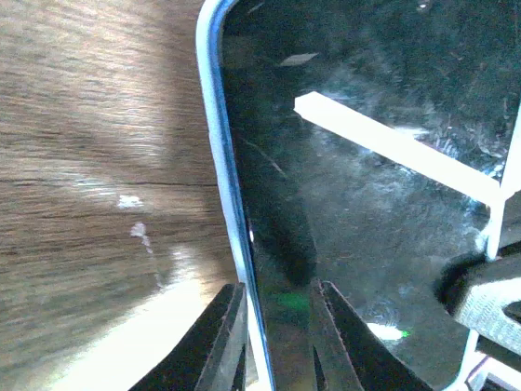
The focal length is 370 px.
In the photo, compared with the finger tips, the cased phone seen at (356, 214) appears higher.
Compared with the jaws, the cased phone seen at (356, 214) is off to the right.
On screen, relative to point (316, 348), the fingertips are higher.
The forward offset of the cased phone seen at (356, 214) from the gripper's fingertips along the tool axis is 0.5in.
